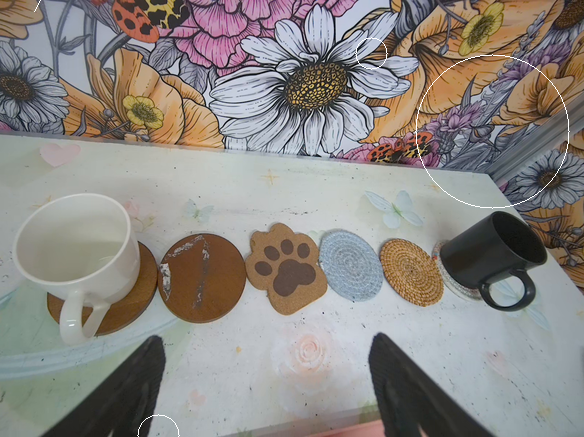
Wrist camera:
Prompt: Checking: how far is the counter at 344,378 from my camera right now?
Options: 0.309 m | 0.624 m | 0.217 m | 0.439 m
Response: 0.309 m

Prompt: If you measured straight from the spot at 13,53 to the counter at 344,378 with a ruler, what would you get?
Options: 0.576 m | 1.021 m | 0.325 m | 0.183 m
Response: 0.576 m

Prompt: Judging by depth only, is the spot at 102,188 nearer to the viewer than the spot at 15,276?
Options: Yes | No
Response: No

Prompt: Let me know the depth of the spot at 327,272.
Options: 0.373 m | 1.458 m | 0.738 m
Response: 0.373 m

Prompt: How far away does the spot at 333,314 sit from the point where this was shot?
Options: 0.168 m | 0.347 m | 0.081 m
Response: 0.347 m

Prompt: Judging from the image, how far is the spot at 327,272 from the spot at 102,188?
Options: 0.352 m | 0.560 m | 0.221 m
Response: 0.352 m

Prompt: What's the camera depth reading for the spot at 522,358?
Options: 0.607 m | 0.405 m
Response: 0.405 m

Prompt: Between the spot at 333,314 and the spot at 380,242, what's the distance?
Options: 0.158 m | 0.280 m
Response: 0.158 m

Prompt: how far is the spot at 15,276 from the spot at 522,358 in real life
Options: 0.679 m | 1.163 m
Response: 0.679 m

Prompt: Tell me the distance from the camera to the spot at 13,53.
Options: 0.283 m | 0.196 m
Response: 0.283 m

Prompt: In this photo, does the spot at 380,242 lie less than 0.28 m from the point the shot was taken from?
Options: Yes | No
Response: No

